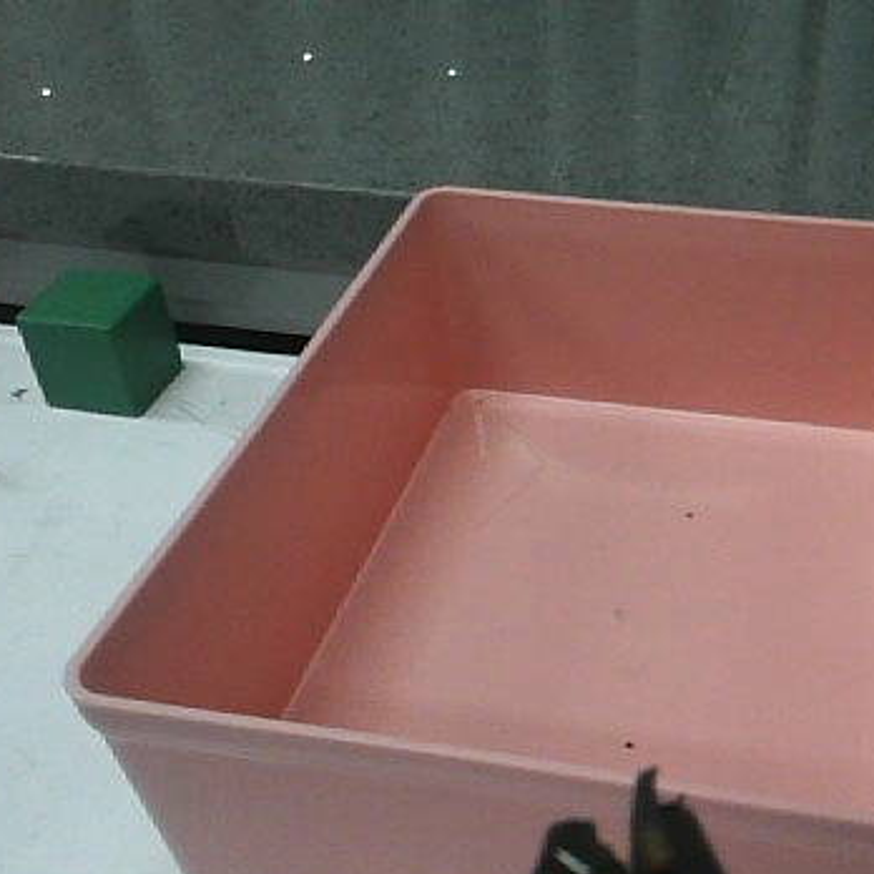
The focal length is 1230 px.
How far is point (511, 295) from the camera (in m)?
0.56
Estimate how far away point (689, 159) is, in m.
0.58
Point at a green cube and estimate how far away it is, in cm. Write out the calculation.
Pixel: (99, 332)
Edge pixels: (99, 272), (99, 410)
Apparent span = 410 - 272 = 138 px
Real span ~ 6.5 cm
Depth = focal length * real span / apparent span = 1230 * 6.5 / 138 = 57.9 cm
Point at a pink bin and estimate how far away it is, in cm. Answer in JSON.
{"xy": [601, 496], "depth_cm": 54.0}
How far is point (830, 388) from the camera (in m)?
0.56
